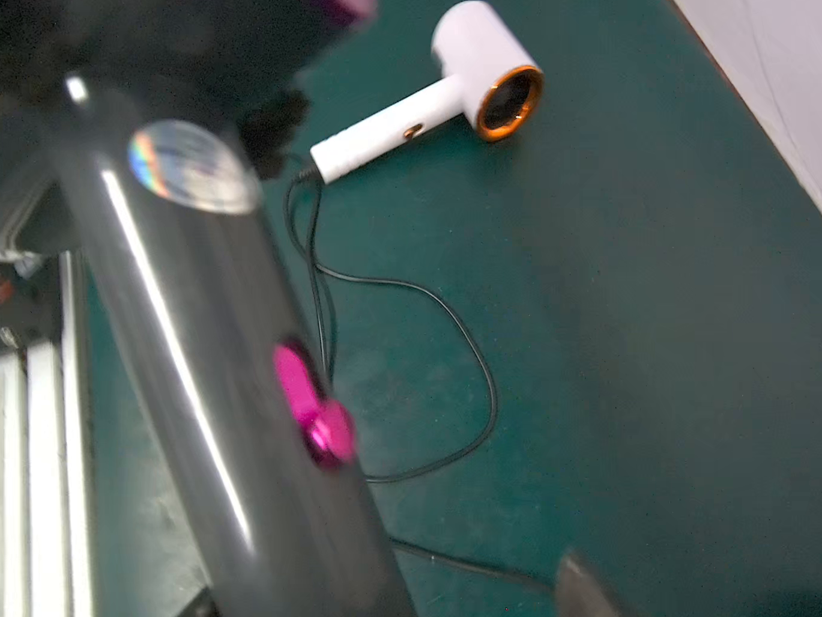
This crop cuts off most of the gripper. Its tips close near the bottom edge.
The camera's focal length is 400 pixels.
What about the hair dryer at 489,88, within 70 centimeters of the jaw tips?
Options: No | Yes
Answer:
Yes
